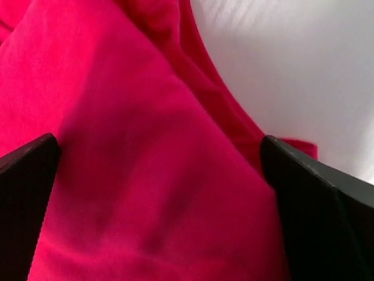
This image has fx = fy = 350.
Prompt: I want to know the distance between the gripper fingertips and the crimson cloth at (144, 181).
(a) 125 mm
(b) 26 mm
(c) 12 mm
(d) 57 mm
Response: b

